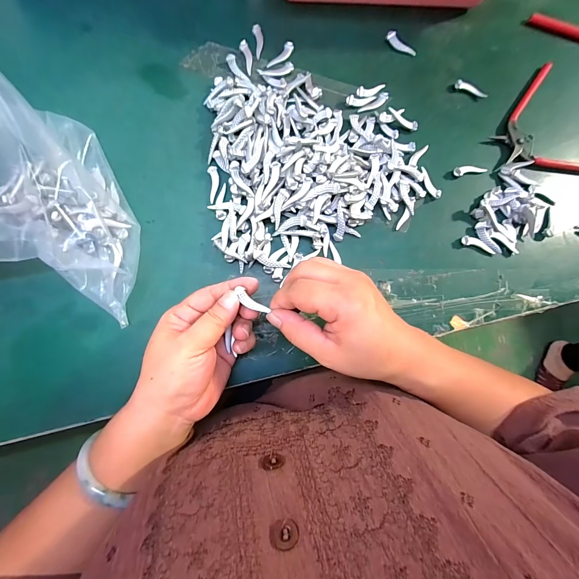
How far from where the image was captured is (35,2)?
320 millimetres

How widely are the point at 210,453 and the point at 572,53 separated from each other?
22.79 inches

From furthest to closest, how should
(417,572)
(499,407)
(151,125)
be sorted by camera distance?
(151,125) > (499,407) > (417,572)

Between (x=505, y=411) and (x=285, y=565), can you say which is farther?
(x=505, y=411)

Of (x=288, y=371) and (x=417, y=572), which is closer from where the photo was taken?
(x=417, y=572)

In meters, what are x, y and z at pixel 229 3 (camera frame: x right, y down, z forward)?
(-0.069, -0.331, 0.335)

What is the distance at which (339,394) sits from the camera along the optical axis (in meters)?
0.238

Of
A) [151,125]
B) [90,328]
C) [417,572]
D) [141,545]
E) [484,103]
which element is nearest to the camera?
[417,572]

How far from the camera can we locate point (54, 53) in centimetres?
30.8

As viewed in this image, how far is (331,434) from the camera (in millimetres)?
193

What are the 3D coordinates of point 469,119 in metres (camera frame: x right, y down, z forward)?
(0.210, -0.199, 0.338)

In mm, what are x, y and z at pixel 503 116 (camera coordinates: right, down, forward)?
(249, -202, 338)

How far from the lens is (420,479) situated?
16.0 centimetres

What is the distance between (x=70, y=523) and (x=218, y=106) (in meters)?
0.376

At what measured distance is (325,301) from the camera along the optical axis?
0.631 ft

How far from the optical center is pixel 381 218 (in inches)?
12.26

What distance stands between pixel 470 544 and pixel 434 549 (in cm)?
1.7

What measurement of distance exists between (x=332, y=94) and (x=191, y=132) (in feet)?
0.532

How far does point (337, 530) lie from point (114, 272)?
273 millimetres

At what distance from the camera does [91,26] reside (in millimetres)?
321

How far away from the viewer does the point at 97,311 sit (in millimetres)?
271

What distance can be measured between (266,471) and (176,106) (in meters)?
0.354

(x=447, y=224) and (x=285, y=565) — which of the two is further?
(x=447, y=224)
